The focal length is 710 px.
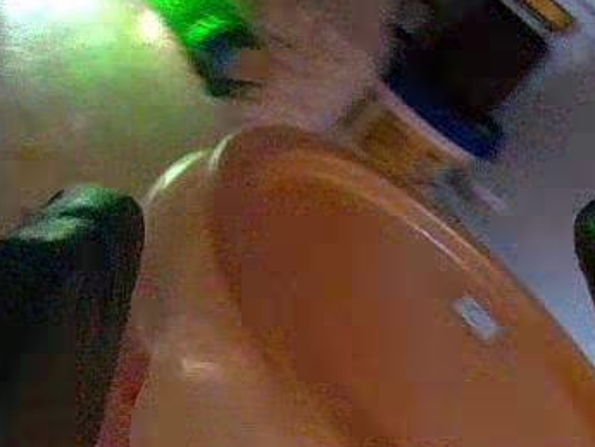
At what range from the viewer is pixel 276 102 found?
0.276 m

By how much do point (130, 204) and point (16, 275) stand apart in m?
0.029

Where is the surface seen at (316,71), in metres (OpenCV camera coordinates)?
(0.008, -0.062, 0.282)

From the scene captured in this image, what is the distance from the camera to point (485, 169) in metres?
0.407

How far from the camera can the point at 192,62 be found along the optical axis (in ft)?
0.876

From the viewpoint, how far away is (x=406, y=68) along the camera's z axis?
366 mm

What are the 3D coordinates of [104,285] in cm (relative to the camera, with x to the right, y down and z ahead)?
(-2.3, 0.7, 8.4)

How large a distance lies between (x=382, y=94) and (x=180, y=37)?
0.393 ft

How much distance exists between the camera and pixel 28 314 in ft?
0.217

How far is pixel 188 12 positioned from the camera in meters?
0.267

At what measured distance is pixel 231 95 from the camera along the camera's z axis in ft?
0.878

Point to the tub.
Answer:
(399, 413)

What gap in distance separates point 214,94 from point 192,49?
0.063ft

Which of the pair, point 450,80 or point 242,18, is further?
point 450,80

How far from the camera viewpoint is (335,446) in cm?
11.1

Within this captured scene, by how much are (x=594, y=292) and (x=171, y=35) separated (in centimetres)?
21.7
